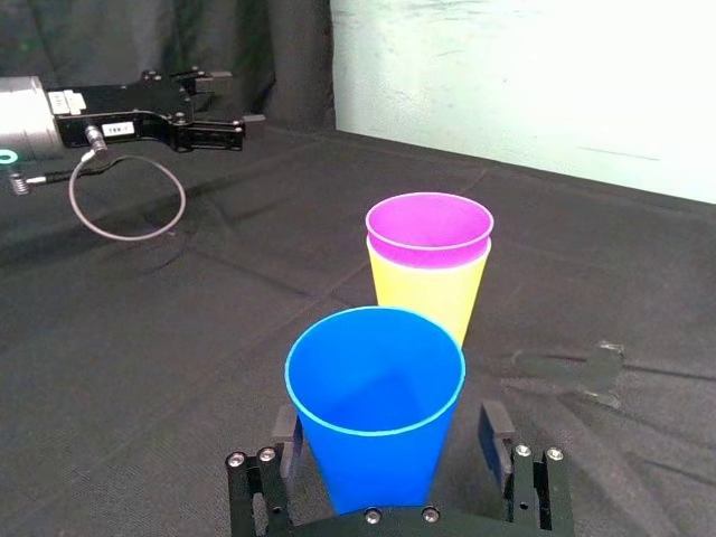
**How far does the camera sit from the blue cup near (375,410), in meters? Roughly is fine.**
Around 0.21 meters.

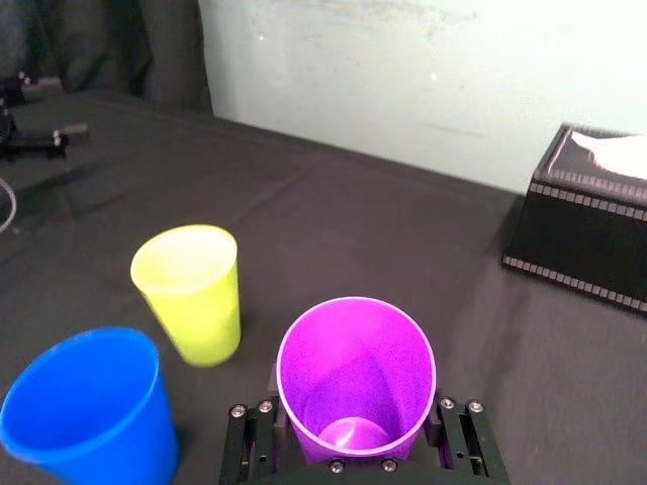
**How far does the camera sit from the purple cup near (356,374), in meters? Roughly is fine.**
Around 0.19 meters.

